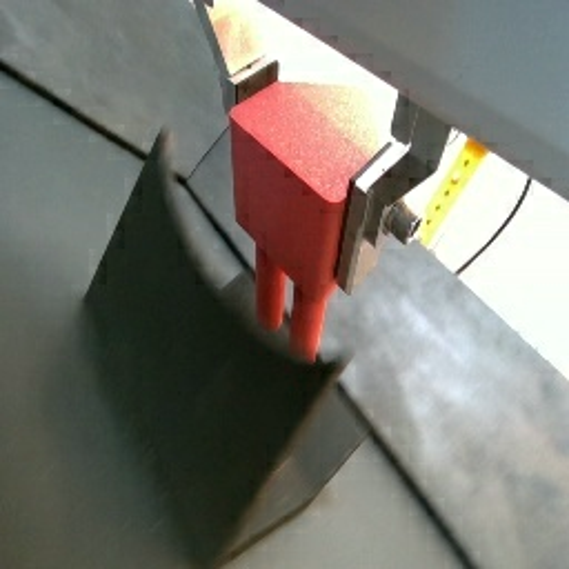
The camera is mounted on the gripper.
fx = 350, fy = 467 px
(1) What is the Euclidean distance between the spot at pixel (72, 185) and the spot at pixel (423, 485)? Report lengths in m.
Solution: 0.330
(2) What is the Euclidean distance between the spot at pixel (405, 436) and the spot at pixel (187, 478)? Report lengths in m.
Solution: 0.239
(3) What is the Euclidean distance between the spot at pixel (516, 230) and the spot at pixel (510, 236)? Report lengths in m.
Solution: 0.015
(4) Give me the depth of the spot at pixel (187, 478). Report lengths in m.
Solution: 0.128
(5) is the spot at pixel (72, 185) more distant from the lens than the spot at pixel (405, 436)
(yes/no)
Solution: no
(6) How far off is the spot at pixel (327, 550) from whoever took this picture? Report lengths in m.
Solution: 0.169
(7) Which of the two, the spot at pixel (423, 485) or the spot at pixel (510, 236), is further from the camera?
Solution: spot at pixel (510, 236)
